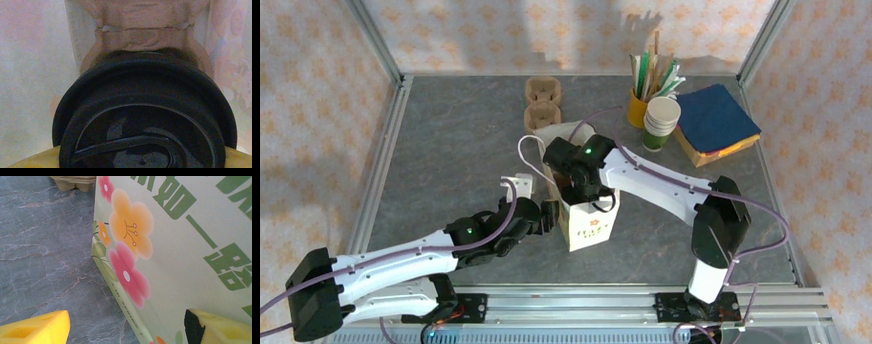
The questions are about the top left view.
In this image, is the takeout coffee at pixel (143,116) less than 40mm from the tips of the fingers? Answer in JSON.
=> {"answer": true}
